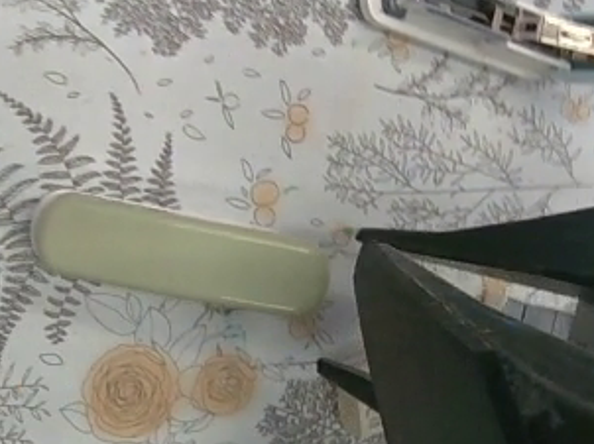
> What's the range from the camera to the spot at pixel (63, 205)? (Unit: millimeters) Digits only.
256
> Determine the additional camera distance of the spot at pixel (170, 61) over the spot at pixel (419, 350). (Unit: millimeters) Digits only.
184
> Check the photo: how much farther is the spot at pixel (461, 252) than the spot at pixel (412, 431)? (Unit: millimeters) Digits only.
133
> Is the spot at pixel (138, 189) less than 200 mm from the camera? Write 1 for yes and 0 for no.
0
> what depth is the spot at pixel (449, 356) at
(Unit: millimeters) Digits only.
106
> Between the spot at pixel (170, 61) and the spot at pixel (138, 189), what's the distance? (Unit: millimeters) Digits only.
53
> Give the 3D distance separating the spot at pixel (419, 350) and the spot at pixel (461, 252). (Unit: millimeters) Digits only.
142
